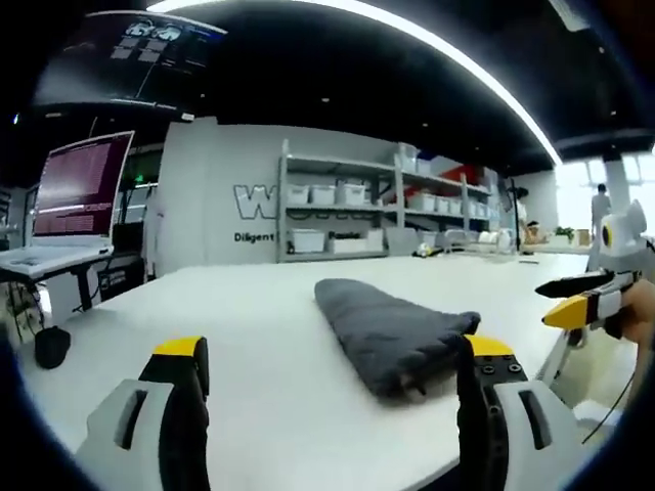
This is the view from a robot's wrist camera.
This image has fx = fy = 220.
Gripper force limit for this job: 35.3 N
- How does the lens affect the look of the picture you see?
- Wide fisheye distortion with dark, curved corners
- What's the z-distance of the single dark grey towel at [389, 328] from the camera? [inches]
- 8.2 in
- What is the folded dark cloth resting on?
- The folded dark cloth is resting on a white table.
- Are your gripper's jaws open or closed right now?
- Your gripper is open, with its two jaws spread wide apart.
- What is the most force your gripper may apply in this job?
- 35.3 N
